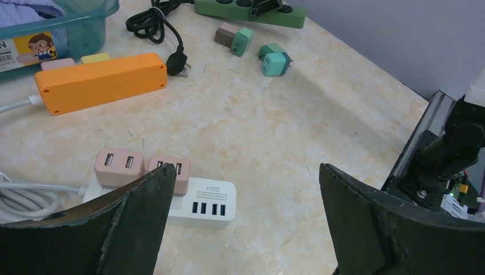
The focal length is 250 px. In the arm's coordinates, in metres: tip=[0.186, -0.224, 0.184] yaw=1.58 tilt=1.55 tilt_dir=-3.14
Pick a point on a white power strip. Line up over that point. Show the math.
White power strip: at (202, 209)
Spot straight below the gripper: (209, 247)
Offset right in the picture ≈ -0.014 m
Offset up in the picture ≈ 0.031 m
Picture right, in the arm's axes = (cos(yaw), sin(yaw)) = (cos(1.58), sin(1.58)) = (-0.009, 1.000)
Picture up, in the arm's axes = (-sin(yaw), cos(yaw)) = (-1.000, -0.009)
Move = offset right × picture right + offset up × picture up = -0.014 × (-0.009, 1.000) + 0.031 × (-1.000, -0.009) = (-0.031, -0.014) m
Target = tip + move = (0.186, -0.224) + (-0.031, -0.014) = (0.155, -0.238) m
Distance to move = √((-0.031)² + (-0.014)²) = 0.034 m
Lined up before the move (within 0.02 m)? 0.034 ≥ 0.02, so no
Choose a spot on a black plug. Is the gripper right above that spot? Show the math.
Black plug: at (177, 66)
Spot straight below the gripper: (209, 247)
Offset right in the picture ≈ -0.083 m
Offset up in the picture ≈ 0.263 m
Picture right, in the arm's axes = (cos(yaw), sin(yaw)) = (cos(1.58), sin(1.58)) = (-0.009, 1.000)
Picture up, in the arm's axes = (-sin(yaw), cos(yaw)) = (-1.000, -0.009)
Move = offset right × picture right + offset up × picture up = -0.083 × (-0.009, 1.000) + 0.263 × (-1.000, -0.009) = (-0.262, -0.085) m
Target = tip + move = (0.186, -0.224) + (-0.262, -0.085) = (-0.076, -0.309) m
Distance to move = √((-0.262)² + (-0.085)²) = 0.275 m
Lined up (within 0.02 m)? 0.275 ≥ 0.02, so no
